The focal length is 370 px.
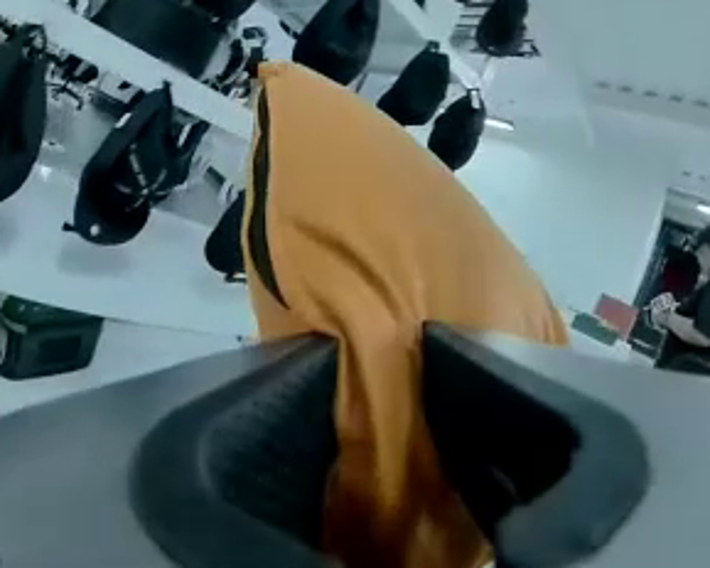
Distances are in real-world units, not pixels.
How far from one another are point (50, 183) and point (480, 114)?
1.18 m

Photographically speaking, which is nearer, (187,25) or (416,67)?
(187,25)

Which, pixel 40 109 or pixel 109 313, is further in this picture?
pixel 109 313

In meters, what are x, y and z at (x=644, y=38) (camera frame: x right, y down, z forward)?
(2.235, -1.678, 1.883)

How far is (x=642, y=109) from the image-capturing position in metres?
2.68

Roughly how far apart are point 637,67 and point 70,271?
12.552ft

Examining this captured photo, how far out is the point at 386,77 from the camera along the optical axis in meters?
1.26

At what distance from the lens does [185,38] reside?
616mm

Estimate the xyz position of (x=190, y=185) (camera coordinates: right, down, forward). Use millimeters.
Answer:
(-1569, -847, 3289)

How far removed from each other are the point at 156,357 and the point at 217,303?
581 mm

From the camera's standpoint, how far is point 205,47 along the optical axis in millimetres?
655

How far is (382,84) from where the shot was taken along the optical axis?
4.244ft

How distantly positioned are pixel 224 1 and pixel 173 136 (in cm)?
22.6

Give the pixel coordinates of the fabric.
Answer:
[364,237]

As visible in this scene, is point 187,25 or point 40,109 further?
point 187,25

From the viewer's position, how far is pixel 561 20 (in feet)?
7.15

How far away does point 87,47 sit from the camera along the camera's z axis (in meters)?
0.39

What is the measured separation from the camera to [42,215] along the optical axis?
25.93 inches
